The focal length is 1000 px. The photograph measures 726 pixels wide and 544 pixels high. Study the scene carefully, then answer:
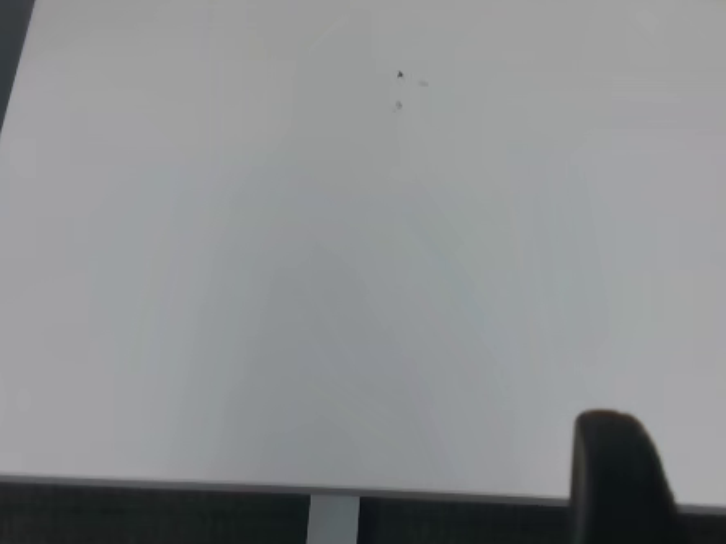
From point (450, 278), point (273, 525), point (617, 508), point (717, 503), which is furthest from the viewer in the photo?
point (273, 525)

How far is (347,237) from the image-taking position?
21.19 inches

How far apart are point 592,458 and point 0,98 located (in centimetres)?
68.9

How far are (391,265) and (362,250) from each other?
0.018 m

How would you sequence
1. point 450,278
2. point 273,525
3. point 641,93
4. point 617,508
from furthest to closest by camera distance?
1. point 273,525
2. point 641,93
3. point 450,278
4. point 617,508

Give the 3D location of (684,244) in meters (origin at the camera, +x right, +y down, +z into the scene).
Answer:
(0.170, -0.015, 0.522)

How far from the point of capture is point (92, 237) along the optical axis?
0.549 meters

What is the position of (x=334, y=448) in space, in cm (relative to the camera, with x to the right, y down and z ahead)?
(-1.4, 8.6, 49.2)

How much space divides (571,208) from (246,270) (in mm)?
178

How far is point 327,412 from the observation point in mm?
500

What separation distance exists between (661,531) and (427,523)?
115.4 centimetres

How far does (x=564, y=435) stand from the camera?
48.6 cm

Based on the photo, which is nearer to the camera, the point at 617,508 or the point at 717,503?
the point at 617,508

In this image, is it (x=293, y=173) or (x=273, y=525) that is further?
(x=273, y=525)

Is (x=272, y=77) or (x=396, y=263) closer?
(x=396, y=263)

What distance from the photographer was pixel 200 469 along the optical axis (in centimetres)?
49.3

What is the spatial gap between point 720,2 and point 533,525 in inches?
30.55

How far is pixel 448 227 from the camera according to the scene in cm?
53.6

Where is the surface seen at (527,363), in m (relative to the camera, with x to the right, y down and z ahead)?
(0.083, 0.046, 0.502)

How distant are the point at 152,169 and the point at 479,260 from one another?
0.189 meters

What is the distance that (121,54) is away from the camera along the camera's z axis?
59.7 centimetres

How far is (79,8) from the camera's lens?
613mm

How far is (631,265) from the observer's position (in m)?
0.520
